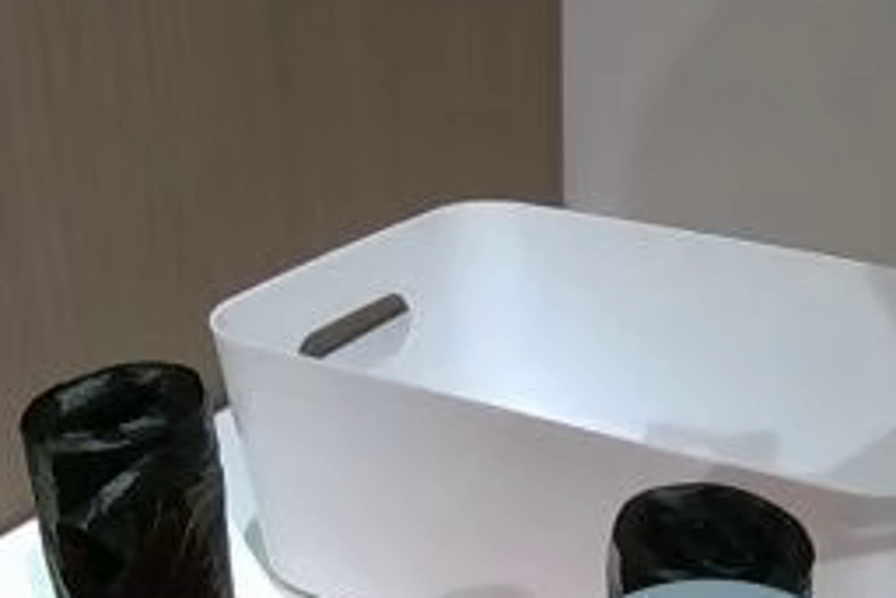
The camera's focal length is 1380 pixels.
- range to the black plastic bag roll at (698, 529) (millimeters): 298
